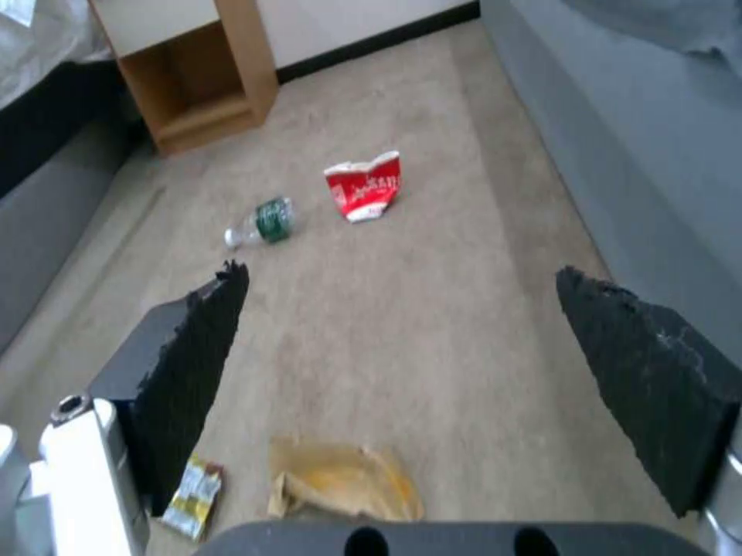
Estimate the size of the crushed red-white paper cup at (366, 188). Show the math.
True size ≈ 14.9 cm
Edges: (333, 197), (400, 180)
Apparent size = √((400 - 333)² + (197 - 180)²) = 69 px
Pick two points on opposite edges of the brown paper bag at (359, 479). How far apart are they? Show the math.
True size ≈ 16.4 cm
Edges: (270, 476), (411, 481)
Apparent size = √((411 - 270)² + (481 - 476)²) = 141 px
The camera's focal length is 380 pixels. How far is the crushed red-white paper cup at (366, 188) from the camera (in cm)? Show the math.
Distance from the camera = focal length × true size / apparent size = 380 × 14.9 / 69 = 82.1 cm
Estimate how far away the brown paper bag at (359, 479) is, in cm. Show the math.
Distance from the camera = focal length × true size / apparent size = 380 × 16.4 / 141 = 44.2 cm
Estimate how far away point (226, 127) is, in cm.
133.6
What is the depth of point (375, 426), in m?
0.502
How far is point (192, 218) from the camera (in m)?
1.018
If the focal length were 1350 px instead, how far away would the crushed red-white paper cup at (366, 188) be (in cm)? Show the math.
Distance from the camera = focal length × true size / apparent size = 1350 × 14.9 / 69 = 291.5 cm
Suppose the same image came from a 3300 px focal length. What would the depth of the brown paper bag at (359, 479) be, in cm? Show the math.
Distance from the camera = focal length × true size / apparent size = 3300 × 16.4 / 141 = 383.8 cm
